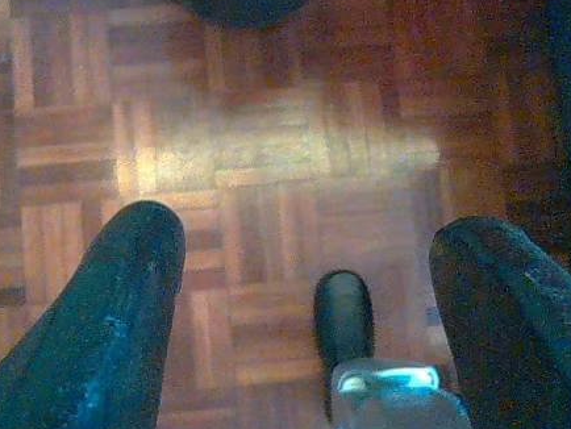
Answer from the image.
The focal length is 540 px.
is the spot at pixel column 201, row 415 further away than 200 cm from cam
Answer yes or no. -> No.
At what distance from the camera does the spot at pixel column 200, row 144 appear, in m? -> 0.671 m.
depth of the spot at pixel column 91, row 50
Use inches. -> 26.5 in.
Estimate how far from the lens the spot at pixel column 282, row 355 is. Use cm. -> 66.2 cm.
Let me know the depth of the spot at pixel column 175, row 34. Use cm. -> 67.9 cm.
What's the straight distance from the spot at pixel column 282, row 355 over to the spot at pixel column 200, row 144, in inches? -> 11.2 in.
